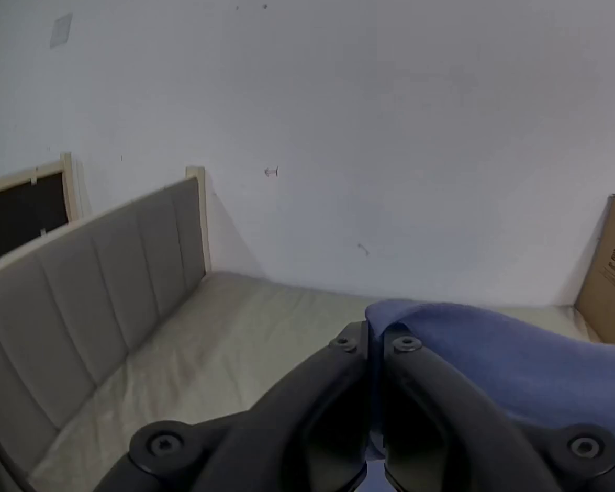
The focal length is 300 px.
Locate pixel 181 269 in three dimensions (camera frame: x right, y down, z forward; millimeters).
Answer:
(-425, 88, 960)

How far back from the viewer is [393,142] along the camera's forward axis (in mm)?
828

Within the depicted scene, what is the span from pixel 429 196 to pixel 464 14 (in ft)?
1.953

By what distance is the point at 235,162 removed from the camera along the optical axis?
0.991 meters

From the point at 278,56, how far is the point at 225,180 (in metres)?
0.457

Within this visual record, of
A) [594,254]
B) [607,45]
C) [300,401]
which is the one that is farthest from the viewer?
[594,254]

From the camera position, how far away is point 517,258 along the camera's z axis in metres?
0.872

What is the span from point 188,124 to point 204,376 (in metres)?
0.818

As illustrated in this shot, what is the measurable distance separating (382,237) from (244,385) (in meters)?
0.618

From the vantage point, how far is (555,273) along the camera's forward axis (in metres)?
0.856

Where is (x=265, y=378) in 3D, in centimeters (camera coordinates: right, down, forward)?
(-11.5, 32.9, 70.4)

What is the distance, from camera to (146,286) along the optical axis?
0.795 m

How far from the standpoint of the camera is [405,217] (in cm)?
91.5

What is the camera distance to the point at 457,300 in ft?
3.261

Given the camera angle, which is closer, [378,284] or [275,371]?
[275,371]

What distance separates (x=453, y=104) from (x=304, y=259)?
0.722m

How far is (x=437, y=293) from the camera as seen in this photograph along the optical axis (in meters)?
1.000

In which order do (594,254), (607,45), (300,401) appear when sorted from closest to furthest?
1. (300,401)
2. (607,45)
3. (594,254)

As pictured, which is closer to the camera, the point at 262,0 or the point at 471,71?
the point at 471,71

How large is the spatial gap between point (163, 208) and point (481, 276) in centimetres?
107.3

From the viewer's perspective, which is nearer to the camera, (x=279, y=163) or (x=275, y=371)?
(x=275, y=371)

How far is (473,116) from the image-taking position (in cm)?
72.8

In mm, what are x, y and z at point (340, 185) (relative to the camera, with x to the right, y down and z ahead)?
(104, -192, 927)
